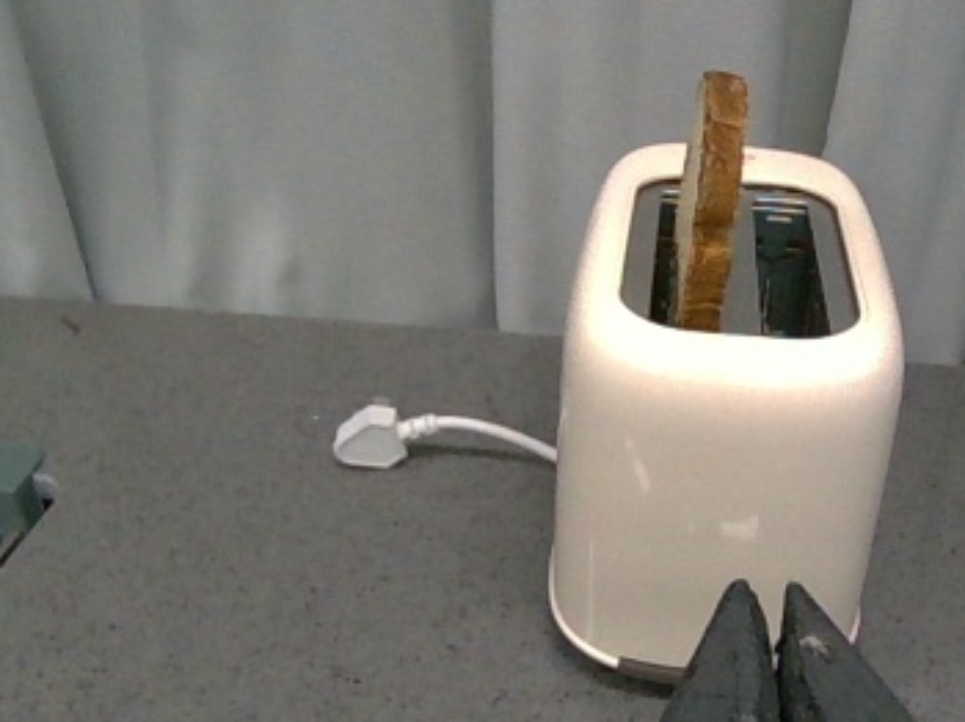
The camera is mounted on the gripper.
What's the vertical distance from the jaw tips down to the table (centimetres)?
28.2
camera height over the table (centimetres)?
35.3
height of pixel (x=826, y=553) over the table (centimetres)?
8.1
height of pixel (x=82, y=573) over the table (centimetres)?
0.0
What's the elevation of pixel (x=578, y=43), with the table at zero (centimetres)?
18.9
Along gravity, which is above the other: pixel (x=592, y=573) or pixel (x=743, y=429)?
pixel (x=743, y=429)
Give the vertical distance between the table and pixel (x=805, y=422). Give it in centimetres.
14.2
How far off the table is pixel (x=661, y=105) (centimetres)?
15.7
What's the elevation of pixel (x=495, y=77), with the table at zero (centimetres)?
16.6
